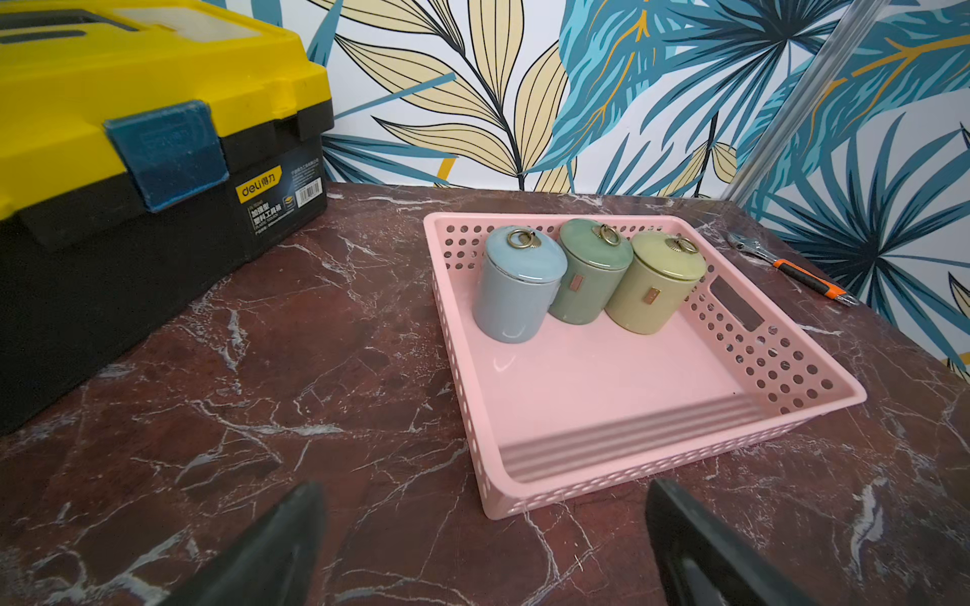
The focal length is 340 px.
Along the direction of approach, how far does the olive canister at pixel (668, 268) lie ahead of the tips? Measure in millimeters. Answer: 260 millimeters
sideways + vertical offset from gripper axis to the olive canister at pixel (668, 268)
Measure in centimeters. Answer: right: 18.8 centimeters, then down: 4.0 centimeters
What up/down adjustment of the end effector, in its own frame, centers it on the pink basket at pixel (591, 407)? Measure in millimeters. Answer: down: 142 millimeters
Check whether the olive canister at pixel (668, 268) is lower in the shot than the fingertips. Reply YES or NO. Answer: NO
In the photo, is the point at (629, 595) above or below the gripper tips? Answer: below
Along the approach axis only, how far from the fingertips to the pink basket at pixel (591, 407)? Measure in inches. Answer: 7.2 inches
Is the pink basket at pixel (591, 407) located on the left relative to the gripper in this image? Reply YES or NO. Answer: NO
